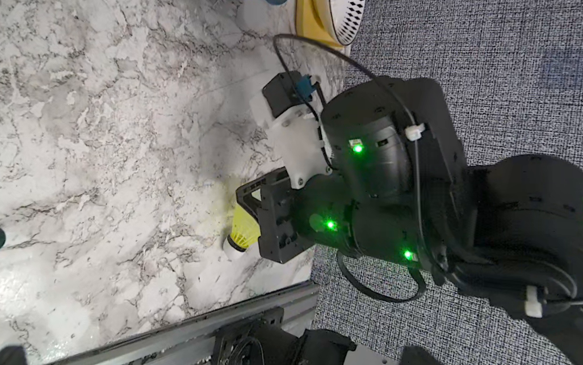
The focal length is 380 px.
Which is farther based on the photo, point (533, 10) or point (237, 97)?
point (533, 10)

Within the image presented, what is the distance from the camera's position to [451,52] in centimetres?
82.2

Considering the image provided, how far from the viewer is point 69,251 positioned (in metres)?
0.25

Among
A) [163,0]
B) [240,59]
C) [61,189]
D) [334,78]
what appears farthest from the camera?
[334,78]

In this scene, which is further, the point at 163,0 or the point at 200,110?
the point at 200,110

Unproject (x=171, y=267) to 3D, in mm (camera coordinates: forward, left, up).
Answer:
(369, 121, -79)

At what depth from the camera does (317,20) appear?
601mm

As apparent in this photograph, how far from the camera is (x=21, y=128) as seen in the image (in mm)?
202

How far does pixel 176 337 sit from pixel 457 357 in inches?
22.17

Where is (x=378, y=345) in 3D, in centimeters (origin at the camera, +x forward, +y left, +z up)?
(81.6, -15.0, -28.7)

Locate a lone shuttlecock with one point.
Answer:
(239,225)

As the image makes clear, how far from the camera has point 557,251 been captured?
0.23 metres

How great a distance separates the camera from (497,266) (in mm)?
249

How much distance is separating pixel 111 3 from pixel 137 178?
0.432 ft

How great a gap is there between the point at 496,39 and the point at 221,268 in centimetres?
66.7

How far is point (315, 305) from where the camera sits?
83.7 cm

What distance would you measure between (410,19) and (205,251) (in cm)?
67.0

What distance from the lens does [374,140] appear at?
234 mm
